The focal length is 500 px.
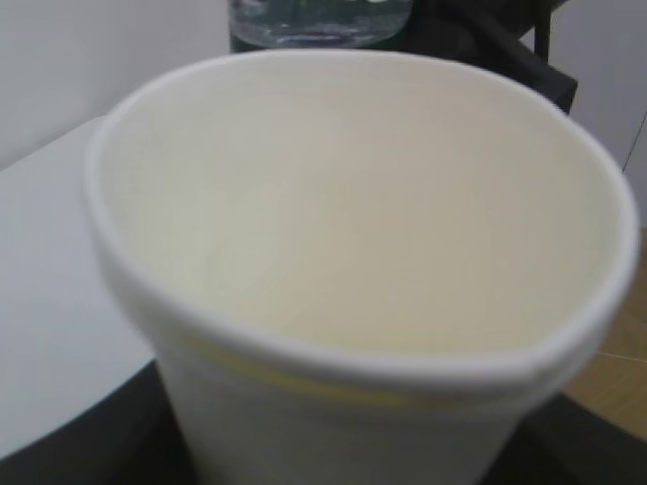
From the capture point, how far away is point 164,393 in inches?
2.93

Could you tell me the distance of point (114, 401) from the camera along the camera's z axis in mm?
72

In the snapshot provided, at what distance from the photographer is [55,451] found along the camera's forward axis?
62mm

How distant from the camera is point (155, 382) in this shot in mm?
76

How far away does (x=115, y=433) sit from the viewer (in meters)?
0.07

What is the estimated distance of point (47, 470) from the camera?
0.191 feet

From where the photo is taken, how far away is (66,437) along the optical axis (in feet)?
0.21

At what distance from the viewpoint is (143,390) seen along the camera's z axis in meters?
0.07
